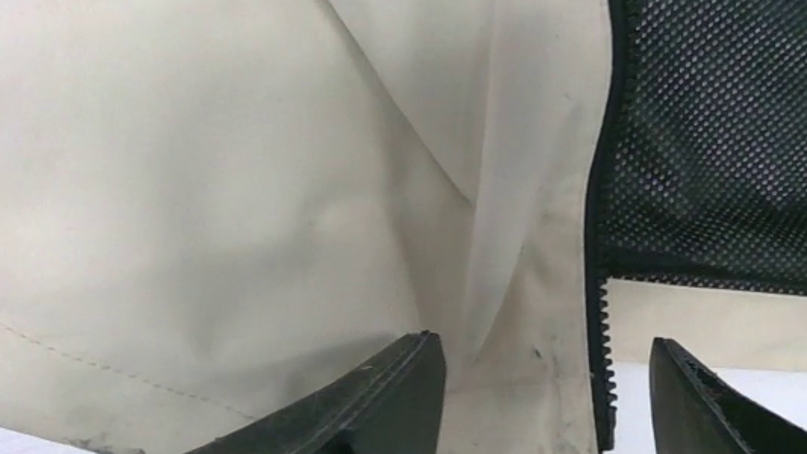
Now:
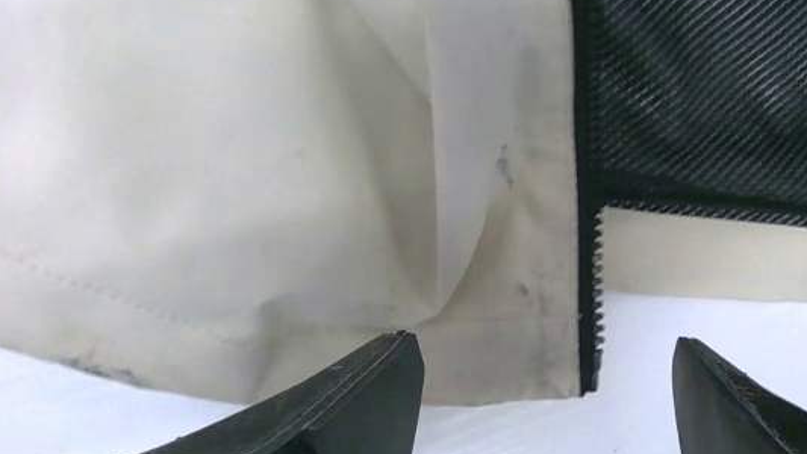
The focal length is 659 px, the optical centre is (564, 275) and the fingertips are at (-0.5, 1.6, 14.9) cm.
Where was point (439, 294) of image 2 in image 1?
[459, 368]
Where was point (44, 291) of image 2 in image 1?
[60, 372]
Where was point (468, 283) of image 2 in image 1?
[485, 354]
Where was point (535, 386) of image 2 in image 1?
[552, 449]
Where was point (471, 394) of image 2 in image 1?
out of view
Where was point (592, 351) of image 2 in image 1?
[607, 409]
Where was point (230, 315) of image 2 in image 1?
[253, 391]
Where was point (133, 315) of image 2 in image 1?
[152, 394]
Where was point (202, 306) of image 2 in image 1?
[224, 383]
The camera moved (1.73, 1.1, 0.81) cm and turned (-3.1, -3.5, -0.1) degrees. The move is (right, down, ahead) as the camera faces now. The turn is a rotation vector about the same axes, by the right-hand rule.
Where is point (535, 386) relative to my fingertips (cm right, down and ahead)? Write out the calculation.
Match in image 1: (552, 449)
Lens distortion: small
Without the rotation = (552, 449) rotated by (3.1, 3.5, 0.1) degrees = (592, 411)
Disparity in x = 592 − 535 = 57 px
Pixels from centre = 592 − 564 = 28 px
Depth = (focal length × move right − pixels from centre × move ahead) / disparity = (659 × 1.73 − 28 × 0.81) / 57 = (1140.07 − 22.68) / 57 = 1117.39 / 57 = 19.6 cm
Right of the camera = (x − centre x) × depth / focal length = (535 − 564) × 19.6 / 659 = -0.9 cm
Down from the camera = (y − centre y) × depth / focal length = (386 − 275) × 19.6 / 659 = 3.3 cm
Offset = (right, down, depth) − fingertips = (-0.9, 3.3, 19.6) − (-0.5, 1.6, 14.9) = (-0.4, 1.7, 4.7) cm
Between the fingers? no
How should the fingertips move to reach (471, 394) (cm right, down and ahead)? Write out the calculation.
Match in image 1: out of view, so can't triangulate
Depth ≈ 19.5 cm
Right of the camera = (x − centre x) × depth / focal length = (471 − 564) × 19.5 / 659 = -2.8 cm
Down from the camera = (y − centre y) × depth / focal length = (394 − 275) × 19.5 / 659 = 3.5 cm
Offset = (right, down, depth) − fingertips = (-2.8, 3.5, 19.5) − (-0.5, 1.6, 14.9) = (-2.3, 1.9, 4.6) cm
Between the fingers? no
